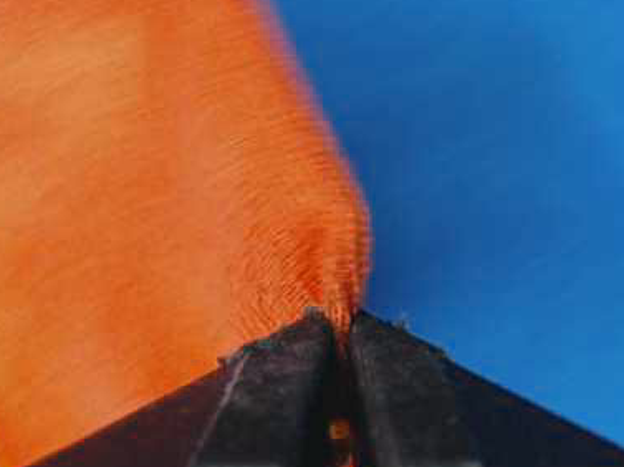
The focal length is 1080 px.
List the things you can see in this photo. A piece of orange fabric, a pair of dark gripper fingers and a blue background.
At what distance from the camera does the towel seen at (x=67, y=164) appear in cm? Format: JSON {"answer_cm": 25.5}
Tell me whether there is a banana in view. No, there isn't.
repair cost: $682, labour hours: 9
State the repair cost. $682
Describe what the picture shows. Two dark gripper fingers appear to be pinching the edge of a textured orange cloth in front of a plain blue surface.
